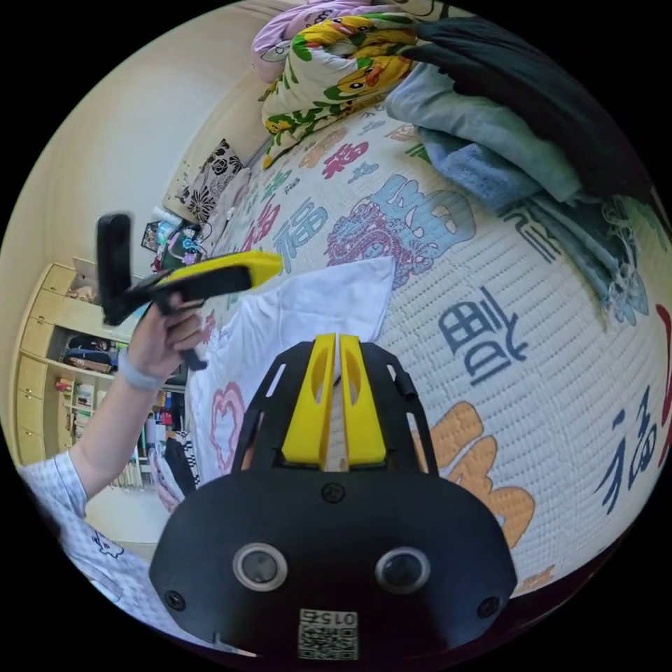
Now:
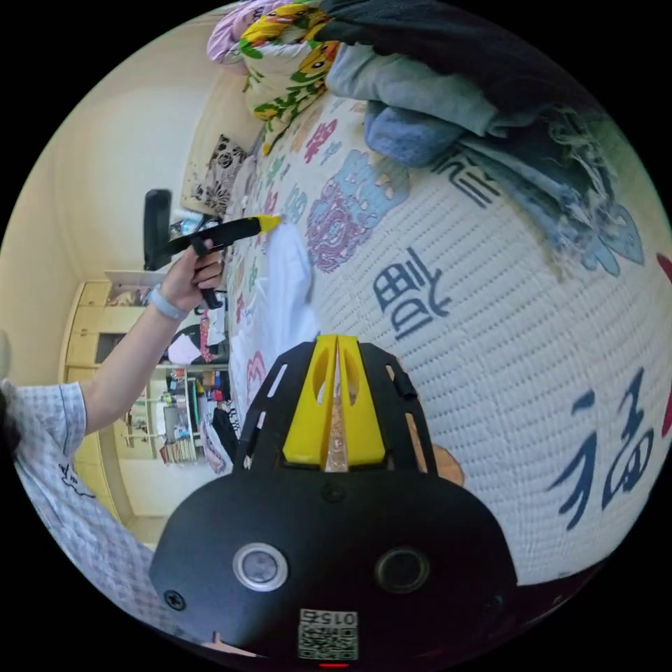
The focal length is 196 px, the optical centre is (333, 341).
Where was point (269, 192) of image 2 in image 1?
[266, 204]
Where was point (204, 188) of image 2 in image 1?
[190, 191]
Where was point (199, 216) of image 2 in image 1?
[178, 220]
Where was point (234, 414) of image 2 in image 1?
[190, 448]
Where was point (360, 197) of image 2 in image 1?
[412, 223]
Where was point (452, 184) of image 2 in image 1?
[519, 234]
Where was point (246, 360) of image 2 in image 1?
[213, 390]
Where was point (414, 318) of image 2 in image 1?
[492, 362]
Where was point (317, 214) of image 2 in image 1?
[345, 232]
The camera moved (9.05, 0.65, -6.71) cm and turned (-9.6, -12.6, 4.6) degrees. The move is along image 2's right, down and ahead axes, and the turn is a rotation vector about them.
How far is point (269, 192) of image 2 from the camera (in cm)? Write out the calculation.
Match in image 1: (266, 204)
Lens distortion: too large to triangulate
Estimated depth ≈ 60.6 cm
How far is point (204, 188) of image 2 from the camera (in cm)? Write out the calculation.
Match in image 1: (190, 191)
Lens distortion: too large to triangulate
Estimated depth ≈ 128.8 cm
